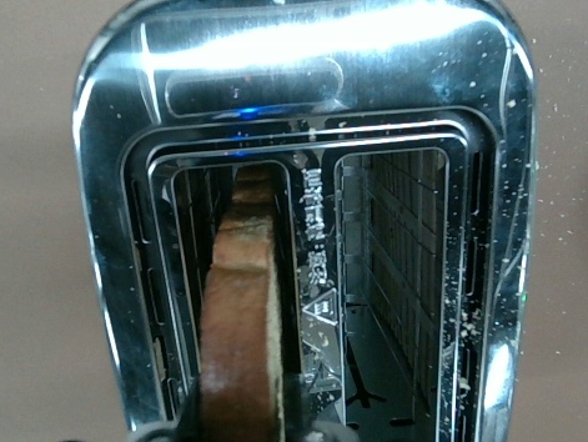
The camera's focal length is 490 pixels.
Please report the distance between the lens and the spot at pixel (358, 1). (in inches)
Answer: 5.4
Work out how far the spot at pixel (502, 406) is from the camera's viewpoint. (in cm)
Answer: 19.1
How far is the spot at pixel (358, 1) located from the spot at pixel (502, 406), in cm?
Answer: 15.8
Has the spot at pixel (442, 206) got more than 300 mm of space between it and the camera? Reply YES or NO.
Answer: NO
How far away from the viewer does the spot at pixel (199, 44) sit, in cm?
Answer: 13.7
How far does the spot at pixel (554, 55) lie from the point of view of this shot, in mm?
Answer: 331
